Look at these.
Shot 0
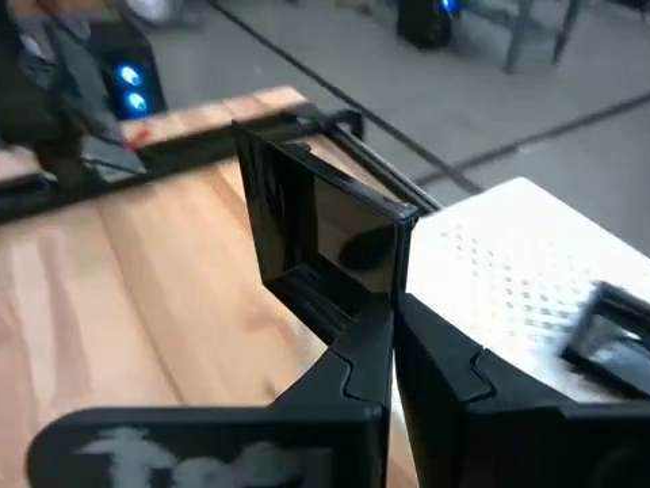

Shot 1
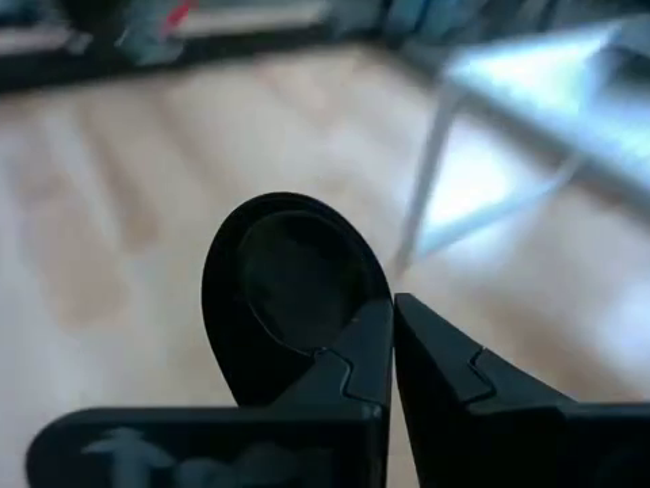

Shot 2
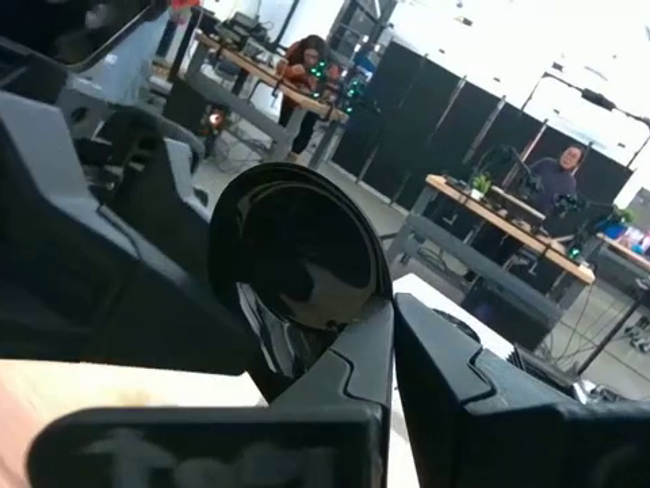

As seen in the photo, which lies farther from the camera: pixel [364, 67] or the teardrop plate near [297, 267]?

pixel [364, 67]

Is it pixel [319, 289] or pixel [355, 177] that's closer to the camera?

pixel [319, 289]

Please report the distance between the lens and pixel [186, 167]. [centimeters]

17.1

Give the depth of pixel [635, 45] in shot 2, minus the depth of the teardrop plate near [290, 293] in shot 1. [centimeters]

349.1

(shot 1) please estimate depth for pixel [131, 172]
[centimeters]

39.4

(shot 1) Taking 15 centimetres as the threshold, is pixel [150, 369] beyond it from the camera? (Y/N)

Y

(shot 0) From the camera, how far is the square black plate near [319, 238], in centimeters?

12.1

